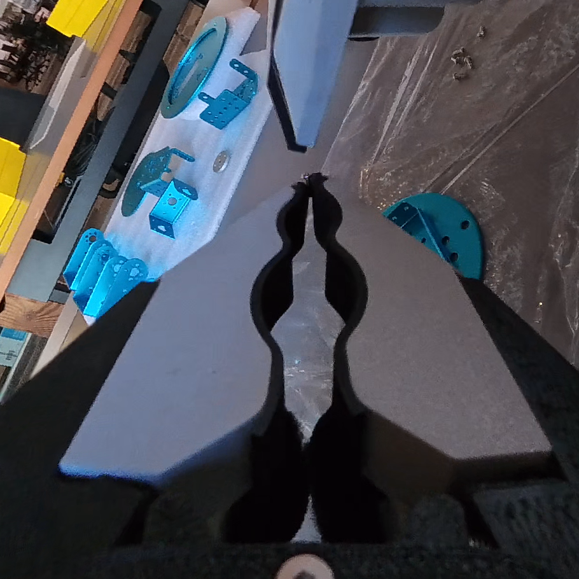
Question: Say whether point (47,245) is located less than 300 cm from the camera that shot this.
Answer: yes

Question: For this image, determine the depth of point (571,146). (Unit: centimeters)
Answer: 18.8 cm

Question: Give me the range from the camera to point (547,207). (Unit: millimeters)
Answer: 190 mm

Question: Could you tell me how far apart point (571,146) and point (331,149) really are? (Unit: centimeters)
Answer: 15.2 cm

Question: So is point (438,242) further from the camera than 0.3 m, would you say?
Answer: no

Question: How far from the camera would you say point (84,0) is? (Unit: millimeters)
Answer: 1382 mm

